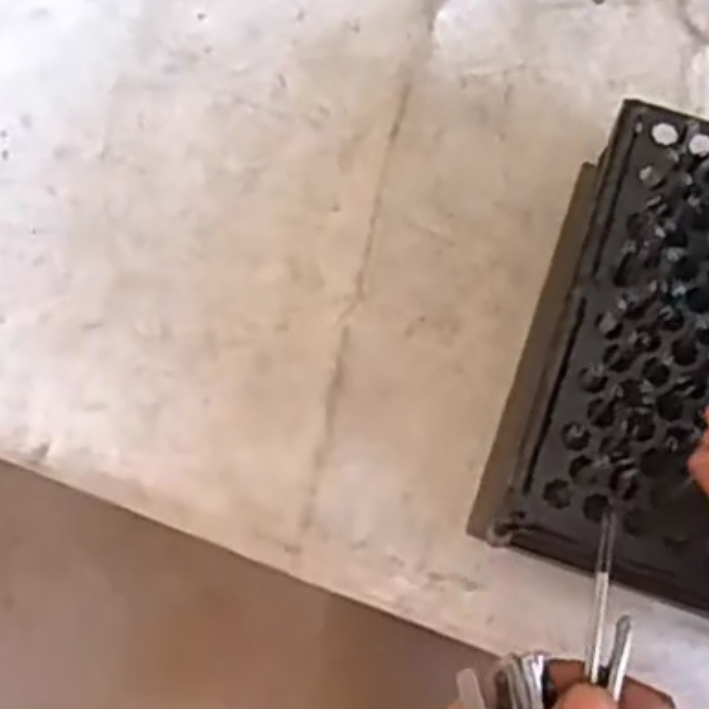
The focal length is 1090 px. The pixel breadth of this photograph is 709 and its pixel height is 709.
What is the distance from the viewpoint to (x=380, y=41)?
41.8cm

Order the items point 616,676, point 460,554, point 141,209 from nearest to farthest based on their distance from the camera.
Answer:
point 616,676
point 460,554
point 141,209

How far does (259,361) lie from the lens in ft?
1.26

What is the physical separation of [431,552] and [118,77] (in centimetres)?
21.6

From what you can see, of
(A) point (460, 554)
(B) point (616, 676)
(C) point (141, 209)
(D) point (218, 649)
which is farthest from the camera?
(D) point (218, 649)

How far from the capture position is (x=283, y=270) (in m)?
0.39

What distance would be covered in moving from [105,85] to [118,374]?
11.8cm

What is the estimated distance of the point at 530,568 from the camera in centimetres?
35.5

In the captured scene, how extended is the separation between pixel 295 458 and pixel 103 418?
0.222ft

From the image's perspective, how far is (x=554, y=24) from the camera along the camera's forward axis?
422 mm

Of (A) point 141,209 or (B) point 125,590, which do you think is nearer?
(A) point 141,209

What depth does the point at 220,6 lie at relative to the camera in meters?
0.43

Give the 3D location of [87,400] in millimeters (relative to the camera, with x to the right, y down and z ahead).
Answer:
(-91, 15, 380)

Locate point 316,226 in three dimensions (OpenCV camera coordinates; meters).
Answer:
(-0.014, -0.047, 0.394)

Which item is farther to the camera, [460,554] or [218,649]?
[218,649]

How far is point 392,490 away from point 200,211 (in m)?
0.12

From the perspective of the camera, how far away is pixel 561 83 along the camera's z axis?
41.5 cm

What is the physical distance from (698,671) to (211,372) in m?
0.19

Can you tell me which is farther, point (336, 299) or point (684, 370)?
point (336, 299)

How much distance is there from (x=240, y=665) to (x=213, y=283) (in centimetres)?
60.8

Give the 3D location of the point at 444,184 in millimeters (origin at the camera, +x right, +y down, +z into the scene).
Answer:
(33, -63, 399)

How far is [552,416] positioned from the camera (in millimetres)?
310

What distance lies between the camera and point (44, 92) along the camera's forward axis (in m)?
0.42
